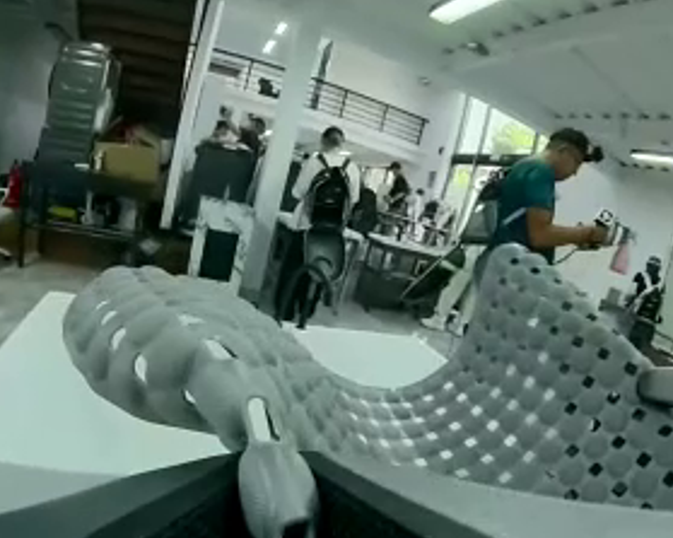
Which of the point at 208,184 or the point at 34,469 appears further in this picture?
the point at 208,184

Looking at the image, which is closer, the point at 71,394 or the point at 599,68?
the point at 71,394

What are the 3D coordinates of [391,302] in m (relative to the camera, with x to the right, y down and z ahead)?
(0.654, 0.393, 4.276)

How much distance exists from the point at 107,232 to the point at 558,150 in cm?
316.0

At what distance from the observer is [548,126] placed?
4411 mm

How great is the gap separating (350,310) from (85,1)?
4250 mm

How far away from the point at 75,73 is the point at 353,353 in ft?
11.20

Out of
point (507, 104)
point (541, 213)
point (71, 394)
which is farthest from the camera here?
point (507, 104)

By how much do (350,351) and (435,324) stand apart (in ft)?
9.81

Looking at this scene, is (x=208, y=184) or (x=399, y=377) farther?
(x=208, y=184)

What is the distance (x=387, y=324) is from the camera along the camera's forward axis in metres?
3.69

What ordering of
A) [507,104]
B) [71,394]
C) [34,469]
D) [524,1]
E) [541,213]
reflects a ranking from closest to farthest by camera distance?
[34,469] < [71,394] < [541,213] < [524,1] < [507,104]

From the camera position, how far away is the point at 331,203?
8.591 feet

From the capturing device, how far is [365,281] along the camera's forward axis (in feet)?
13.38

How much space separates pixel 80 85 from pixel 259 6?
1783 mm

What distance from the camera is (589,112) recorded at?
3.78 metres

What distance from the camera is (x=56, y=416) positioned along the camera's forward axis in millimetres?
522

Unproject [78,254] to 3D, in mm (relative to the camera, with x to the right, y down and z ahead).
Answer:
(-2287, -145, 2764)

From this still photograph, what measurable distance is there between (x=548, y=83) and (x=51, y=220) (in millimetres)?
5053

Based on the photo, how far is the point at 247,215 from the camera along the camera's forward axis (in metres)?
2.86

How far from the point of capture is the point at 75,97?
2.62 metres

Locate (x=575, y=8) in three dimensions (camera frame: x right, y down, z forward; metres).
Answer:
(1.764, -1.853, 2.121)

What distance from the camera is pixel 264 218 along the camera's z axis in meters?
3.38
